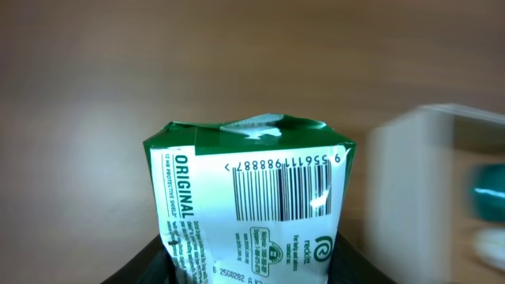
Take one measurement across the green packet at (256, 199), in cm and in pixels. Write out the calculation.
Actual size ≈ 4.8 cm
Endpoints: (155, 199), (342, 199)
Size in the image = 342 − 155 = 187 px
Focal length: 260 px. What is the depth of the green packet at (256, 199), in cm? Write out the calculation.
Depth = focal length × actual size / size in the image = 260 × 4.8 / 187 = 6.7 cm
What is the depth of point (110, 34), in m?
0.335
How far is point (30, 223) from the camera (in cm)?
27.6
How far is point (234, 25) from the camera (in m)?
0.362
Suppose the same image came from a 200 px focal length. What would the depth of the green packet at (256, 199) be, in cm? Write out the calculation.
Depth = focal length × actual size / size in the image = 200 × 4.8 / 187 = 5.1 cm
